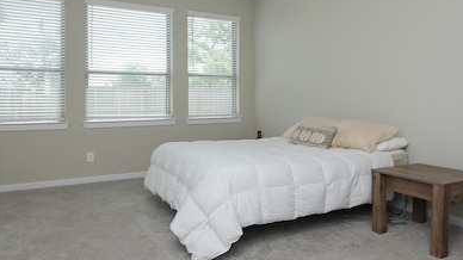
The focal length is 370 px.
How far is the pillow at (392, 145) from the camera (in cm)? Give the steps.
Edge pixels: (375, 146), (409, 142)
Actual span ≈ 31.8 cm
Span in pixels = √((409 − 375)² + (146 − 142)²) = 34 px
Depth = focal length × actual span / span in pixels = 370 × 31.8 / 34 = 346.1 cm
